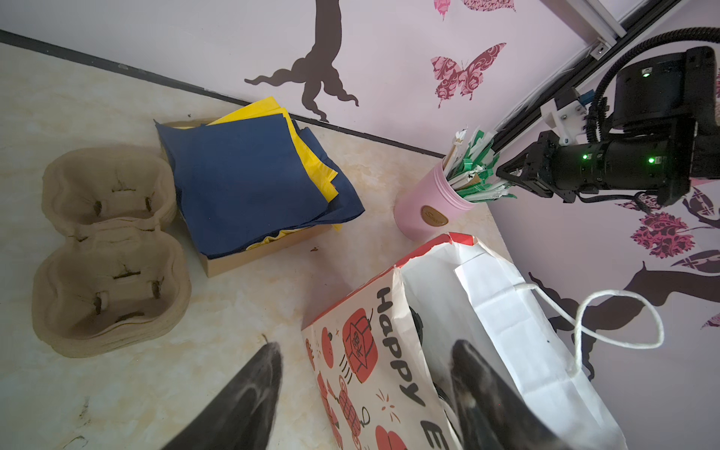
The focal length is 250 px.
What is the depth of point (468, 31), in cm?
53.9
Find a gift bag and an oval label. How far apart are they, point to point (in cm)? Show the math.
Gift bag: pixel (383, 377), depth ≈ 17.4 cm
Oval label: pixel (433, 218), depth ≈ 48.9 cm
Difference in the image plane ≈ 15.6 cm
Depth difference = 48.9 − 17.4 = 31.5 cm
Total distance = √(difference in the image plane² + depth difference²) = √(15.6² + 31.5²) = 35.2 cm
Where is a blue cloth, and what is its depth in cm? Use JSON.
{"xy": [248, 192], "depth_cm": 37.6}
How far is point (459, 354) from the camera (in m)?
0.09
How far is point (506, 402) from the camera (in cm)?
6.5
